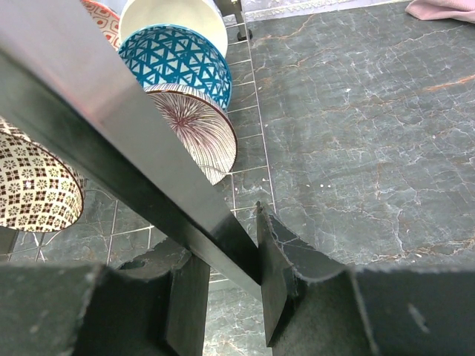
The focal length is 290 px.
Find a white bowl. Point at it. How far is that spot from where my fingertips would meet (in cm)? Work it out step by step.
Where the fingertips would meet: at (233, 211), depth ≈ 14.9 cm
White bowl: at (198, 15), depth ≈ 32.6 cm
Forward = object depth - fingertip depth = 32.6 - 14.9 = 17.7 cm
Right of the fingertips ≈ -4.2 cm
Down from the fingertips ≈ -20.3 cm
Distance = sqrt(forward^2 + right^2 + down^2) = sqrt(17.7^2 + (-4.2)^2 + (-20.3)^2) = 27.3 cm
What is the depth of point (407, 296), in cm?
3.2
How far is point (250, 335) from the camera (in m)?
0.243
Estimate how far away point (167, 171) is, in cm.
6.9
